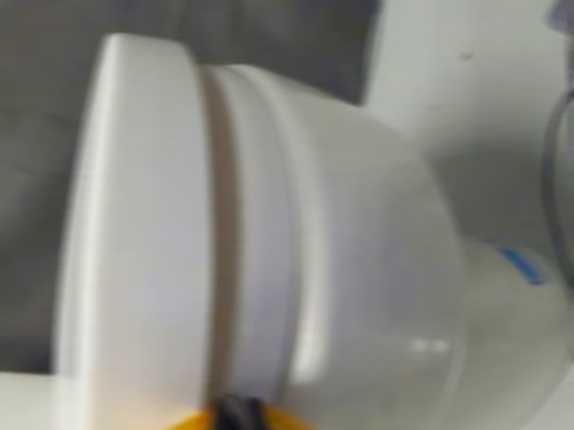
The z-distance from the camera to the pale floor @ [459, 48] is 23 inches.
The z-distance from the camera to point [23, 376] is 18 inches.
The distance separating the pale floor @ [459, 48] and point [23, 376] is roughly 29 inches.
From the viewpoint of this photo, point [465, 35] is 23 inches away.
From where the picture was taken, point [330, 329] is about 6 inches away.
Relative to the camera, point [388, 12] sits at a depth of 29 inches.
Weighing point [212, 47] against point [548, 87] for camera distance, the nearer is point [548, 87].
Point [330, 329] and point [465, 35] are 23 inches apart.
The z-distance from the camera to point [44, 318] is 25 inches.
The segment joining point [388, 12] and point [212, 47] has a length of 12 inches.
